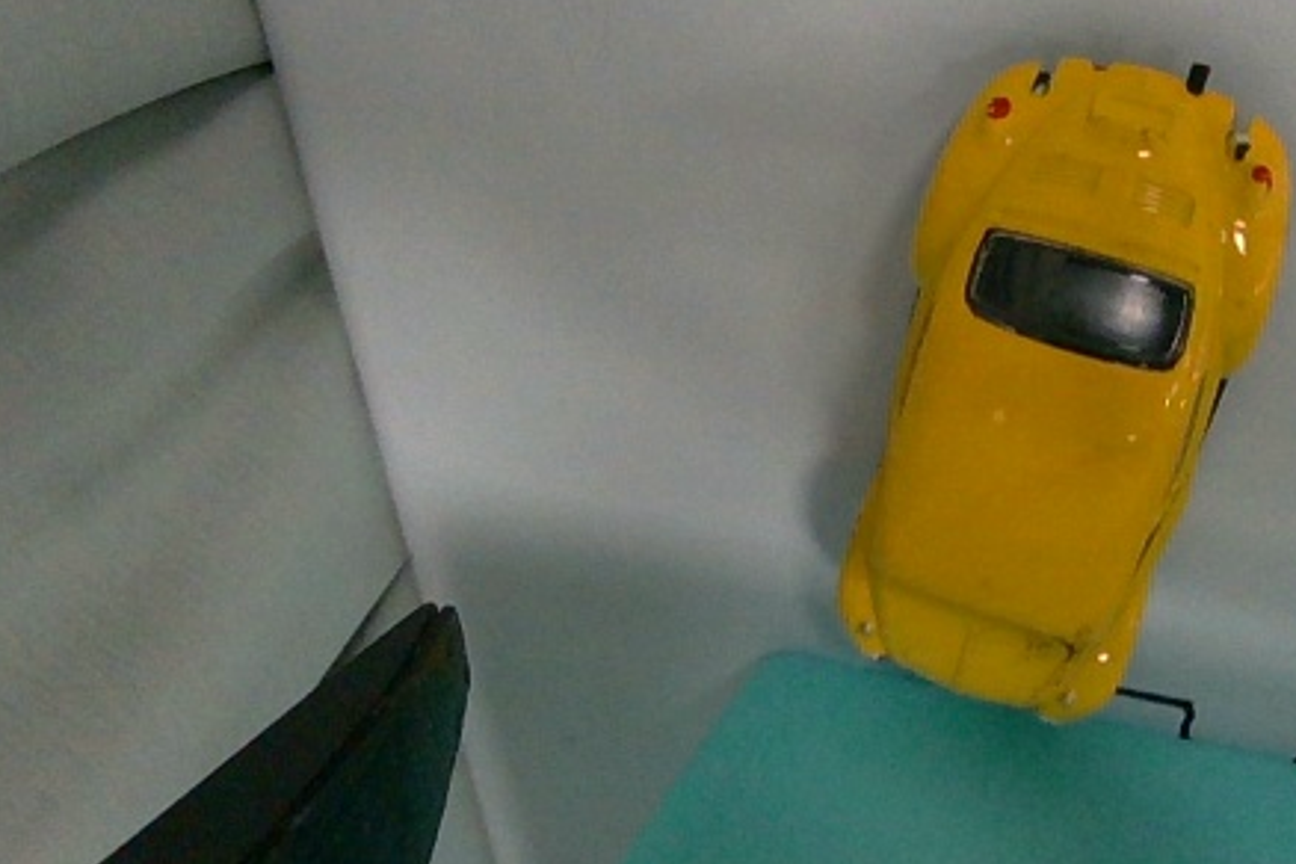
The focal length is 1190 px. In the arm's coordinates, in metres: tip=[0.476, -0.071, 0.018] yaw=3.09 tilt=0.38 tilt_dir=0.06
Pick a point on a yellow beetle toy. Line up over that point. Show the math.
Yellow beetle toy: at (1069, 395)
Where the gripper would land: (1042, 342)
Gap right in the picture ≈ 0.004 m
Gap up in the picture ≈ -0.006 m
Picture right, in the arm's axes = (cos(yaw), sin(yaw)) = (cos(3.09), sin(3.09)) = (-0.999, 0.052)
Picture up, in the arm's axes = (-sin(yaw), cos(yaw)) = (-0.052, -0.999)
Move = gap right × picture right + gap up × picture up = 0.004 × (-0.999, 0.052) + (-0.006) × (-0.052, -0.999) = (-0.004, 0.006) m
New position = tip + move = (0.476, -0.071) + (-0.004, 0.006) = (0.472, -0.065) m
Length of the move = √((-0.004)² + 0.006²) = 0.007 m
Already lined up (within 0.02 m)? 0.007 < 0.02, so yes
